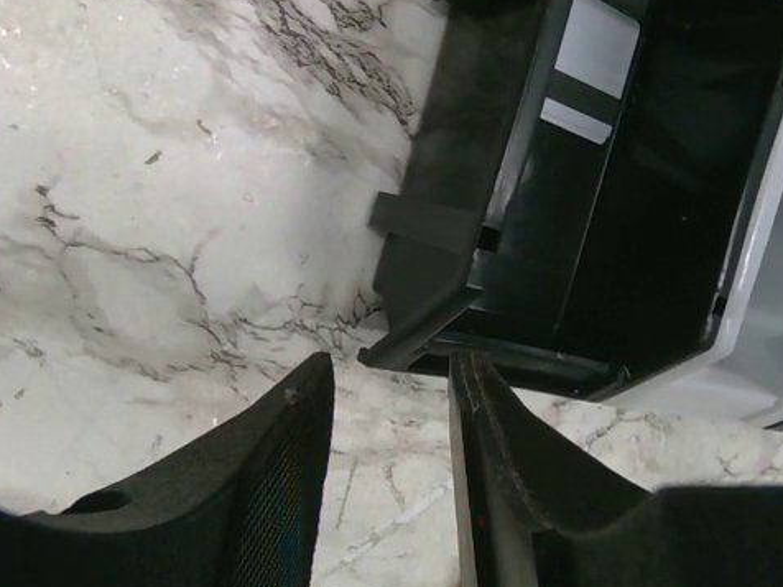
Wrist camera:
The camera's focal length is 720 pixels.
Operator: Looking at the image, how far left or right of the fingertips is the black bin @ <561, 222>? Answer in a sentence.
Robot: The side-to-side move that centers the gripper on the black bin @ <561, 222> is 7.0 cm to the right.
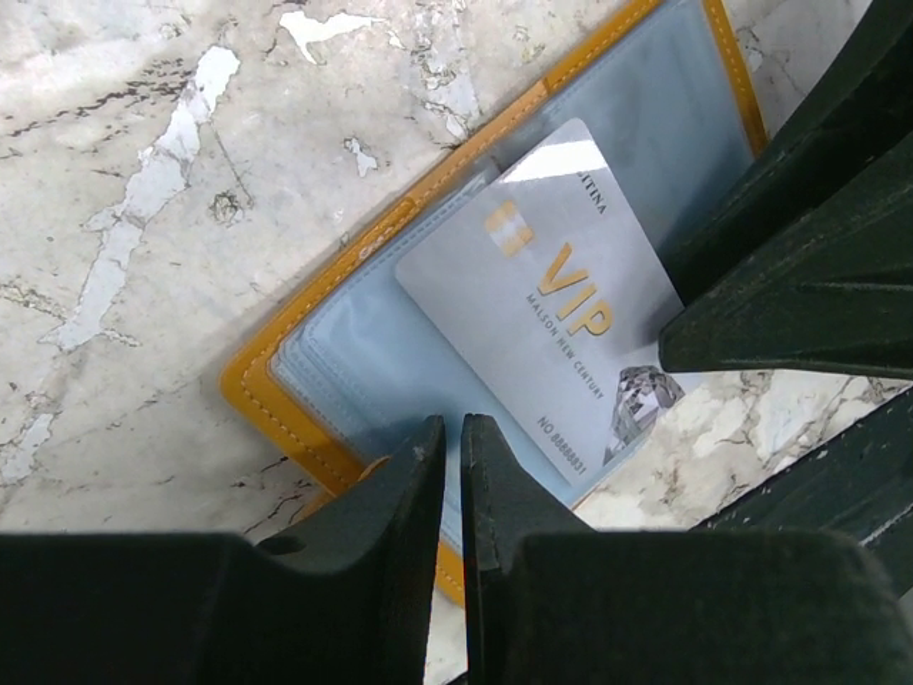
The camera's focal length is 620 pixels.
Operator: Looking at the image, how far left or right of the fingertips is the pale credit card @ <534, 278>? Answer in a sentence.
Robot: The side-to-side move that centers the gripper on the pale credit card @ <534, 278> is 1.9 cm to the right.
